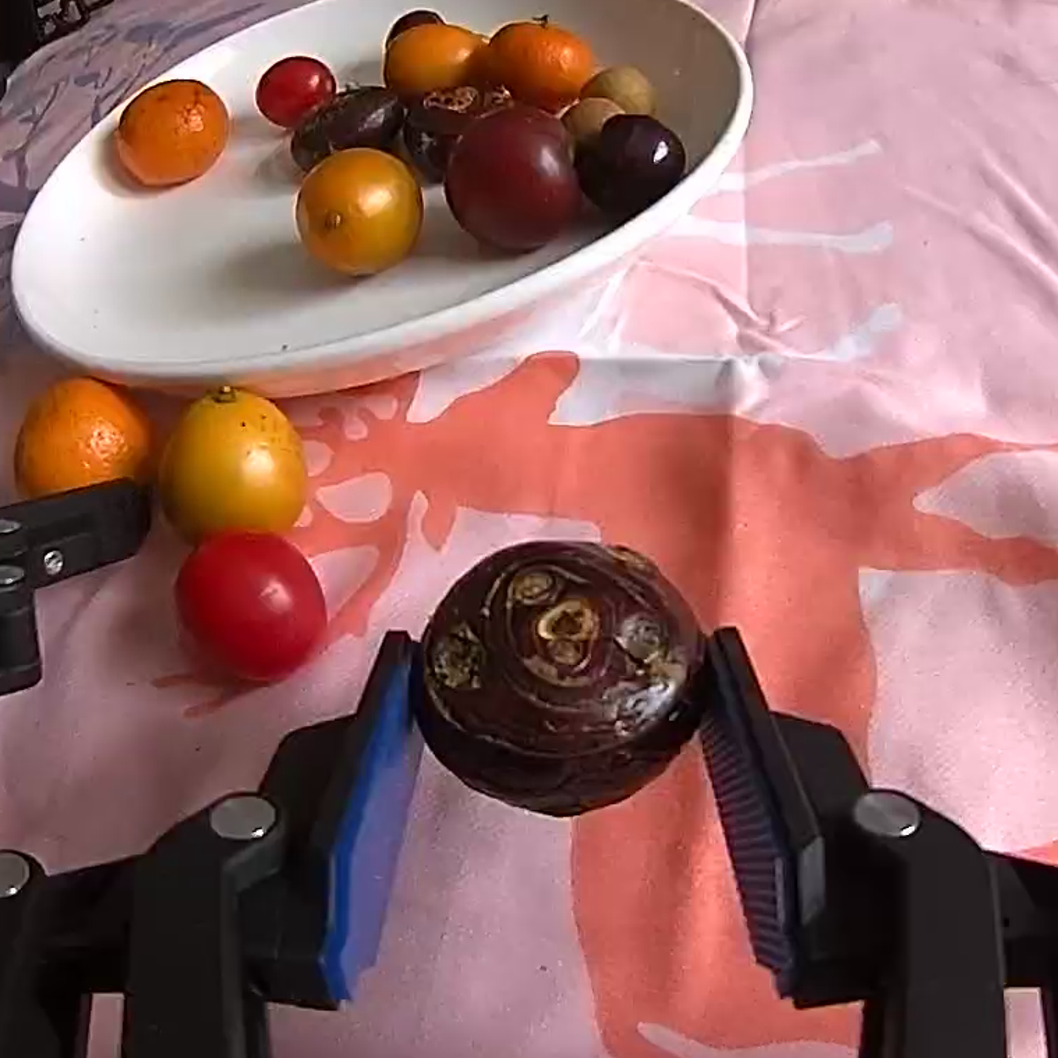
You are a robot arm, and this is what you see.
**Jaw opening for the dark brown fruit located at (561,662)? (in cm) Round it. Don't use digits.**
four centimetres

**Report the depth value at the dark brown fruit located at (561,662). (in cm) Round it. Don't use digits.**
eleven centimetres

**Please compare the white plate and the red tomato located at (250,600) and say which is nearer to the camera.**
the red tomato

